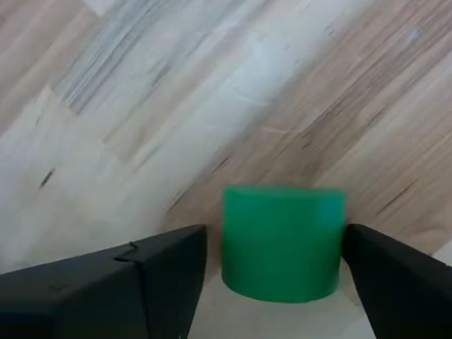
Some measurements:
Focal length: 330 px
how about the green round block, up or down from the tool axis in the gripper cam?
=> The gripper, to aim squarely at the green round block, must move in the image up.
